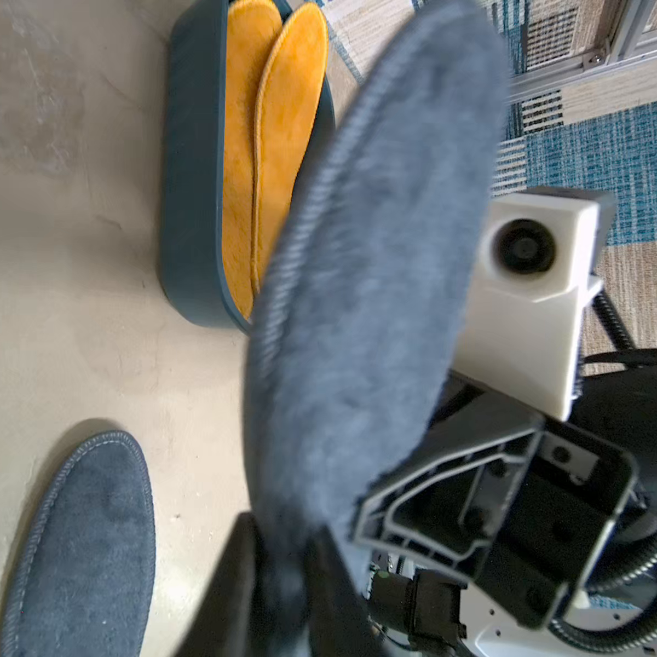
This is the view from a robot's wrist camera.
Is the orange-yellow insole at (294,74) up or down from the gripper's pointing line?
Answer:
Move up.
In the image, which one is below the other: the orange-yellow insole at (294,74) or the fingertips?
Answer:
In the image, the fingertips are below the orange-yellow insole at (294,74).
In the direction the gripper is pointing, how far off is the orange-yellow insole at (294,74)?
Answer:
29.3 centimeters more.
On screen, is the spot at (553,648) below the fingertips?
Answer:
Yes.
